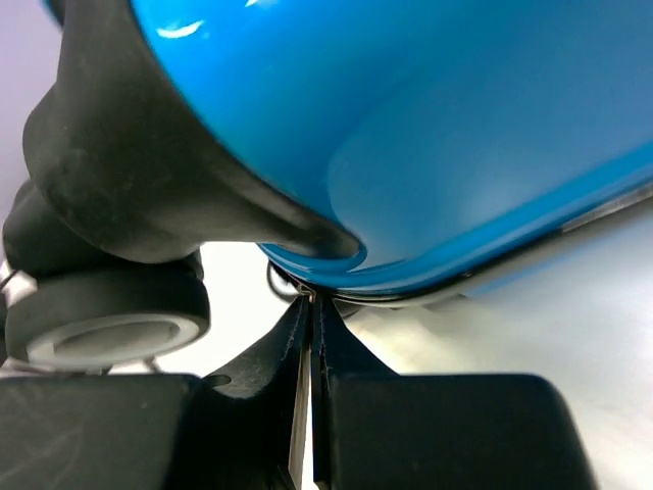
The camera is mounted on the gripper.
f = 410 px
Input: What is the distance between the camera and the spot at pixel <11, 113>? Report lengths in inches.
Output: 23.2 inches
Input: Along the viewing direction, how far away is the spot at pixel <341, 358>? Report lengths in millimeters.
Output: 85 millimeters
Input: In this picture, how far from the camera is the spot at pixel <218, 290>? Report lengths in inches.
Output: 13.9 inches
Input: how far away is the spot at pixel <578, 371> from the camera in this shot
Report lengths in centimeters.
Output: 19.8 centimeters
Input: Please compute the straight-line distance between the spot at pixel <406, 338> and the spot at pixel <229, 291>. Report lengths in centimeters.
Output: 16.4 centimeters
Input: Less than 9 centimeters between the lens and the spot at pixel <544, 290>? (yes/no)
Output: no
